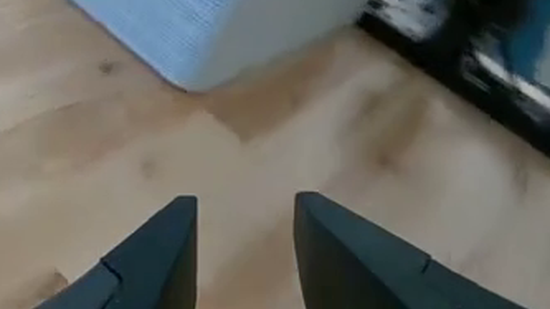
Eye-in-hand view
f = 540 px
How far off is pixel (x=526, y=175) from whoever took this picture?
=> 602 millimeters.
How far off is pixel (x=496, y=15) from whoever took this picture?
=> 604 millimeters.
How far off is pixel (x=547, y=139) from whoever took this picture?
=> 653 millimeters.
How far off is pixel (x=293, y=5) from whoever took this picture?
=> 448 millimeters.
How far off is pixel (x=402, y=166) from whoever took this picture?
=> 501 millimeters.
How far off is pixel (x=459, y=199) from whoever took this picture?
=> 503 millimeters.
